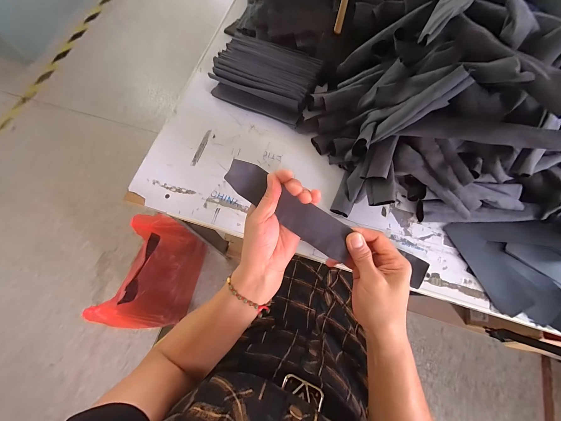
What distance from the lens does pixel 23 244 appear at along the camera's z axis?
112.8 centimetres

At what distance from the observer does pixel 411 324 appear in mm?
1040

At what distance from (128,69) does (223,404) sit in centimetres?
200.6

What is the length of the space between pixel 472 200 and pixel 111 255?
1363 mm

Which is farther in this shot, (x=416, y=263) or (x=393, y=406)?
(x=416, y=263)

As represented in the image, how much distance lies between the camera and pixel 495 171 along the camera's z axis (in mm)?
351

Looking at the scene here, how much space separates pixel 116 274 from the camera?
1.123 metres

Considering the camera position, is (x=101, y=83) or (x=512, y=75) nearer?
(x=512, y=75)

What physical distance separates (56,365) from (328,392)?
4.090 feet

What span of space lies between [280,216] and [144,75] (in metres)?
1.769

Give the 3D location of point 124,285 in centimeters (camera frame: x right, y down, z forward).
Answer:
(-55.7, 26.9, 85.6)

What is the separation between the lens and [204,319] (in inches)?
12.77

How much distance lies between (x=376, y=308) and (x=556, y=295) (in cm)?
32.4

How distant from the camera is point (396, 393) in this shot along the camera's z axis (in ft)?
0.900

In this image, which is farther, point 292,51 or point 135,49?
point 135,49

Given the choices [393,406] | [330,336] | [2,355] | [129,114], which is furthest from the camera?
[129,114]

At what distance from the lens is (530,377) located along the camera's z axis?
103.3 centimetres

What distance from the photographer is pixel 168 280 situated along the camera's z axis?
35.37 inches

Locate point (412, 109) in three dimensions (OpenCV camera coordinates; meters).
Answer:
(0.170, -0.131, 0.310)

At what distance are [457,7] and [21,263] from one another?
1689mm

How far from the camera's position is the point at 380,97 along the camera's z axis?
368mm

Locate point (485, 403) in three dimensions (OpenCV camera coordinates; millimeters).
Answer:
(821, 771, 963)

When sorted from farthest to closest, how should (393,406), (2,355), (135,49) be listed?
(135,49) → (2,355) → (393,406)
